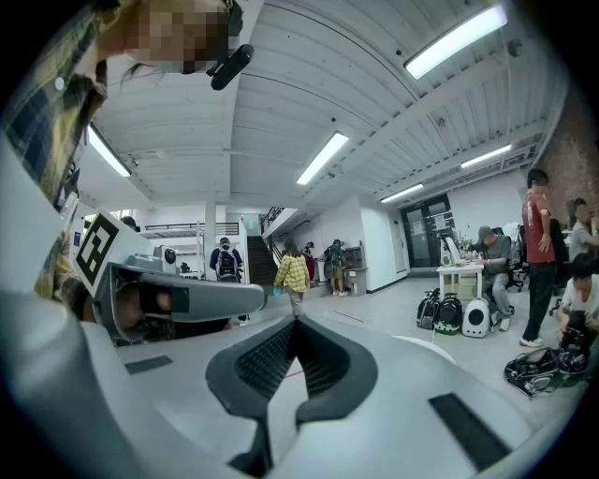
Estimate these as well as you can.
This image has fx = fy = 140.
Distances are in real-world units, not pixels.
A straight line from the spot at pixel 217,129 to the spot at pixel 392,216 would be 17 feet long.
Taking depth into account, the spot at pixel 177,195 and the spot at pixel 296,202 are 10 feet apart.
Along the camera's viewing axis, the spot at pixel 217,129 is 4 feet out.
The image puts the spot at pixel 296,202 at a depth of 12 feet.
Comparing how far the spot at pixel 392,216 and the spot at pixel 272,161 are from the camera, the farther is the spot at pixel 392,216.
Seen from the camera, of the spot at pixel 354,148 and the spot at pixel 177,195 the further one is the spot at pixel 177,195.
